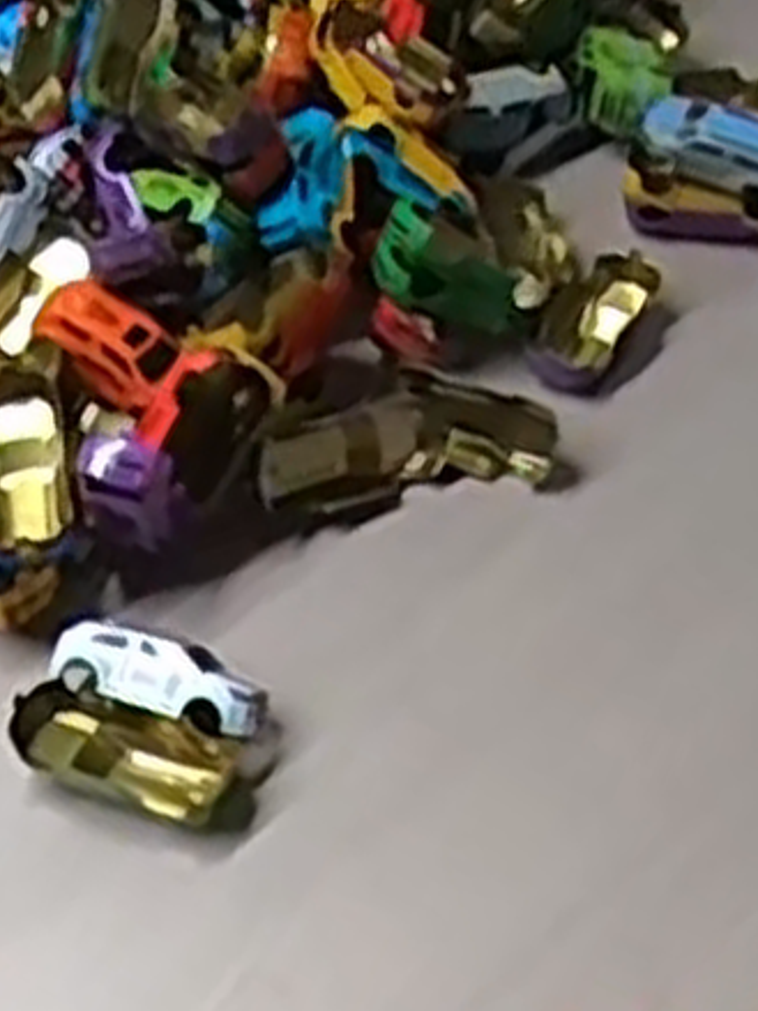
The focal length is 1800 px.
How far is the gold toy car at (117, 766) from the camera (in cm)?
50.4
